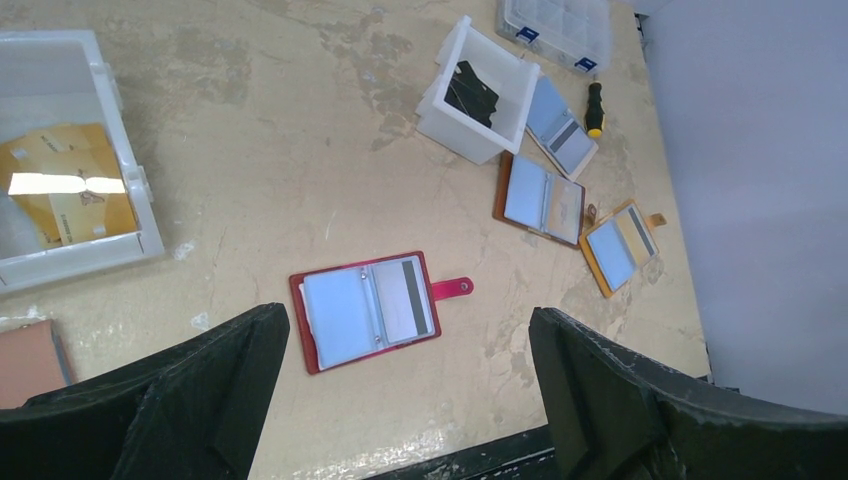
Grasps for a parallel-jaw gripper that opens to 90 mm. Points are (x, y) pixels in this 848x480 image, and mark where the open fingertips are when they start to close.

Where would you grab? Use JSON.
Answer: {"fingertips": [[449, 271], [455, 304]]}

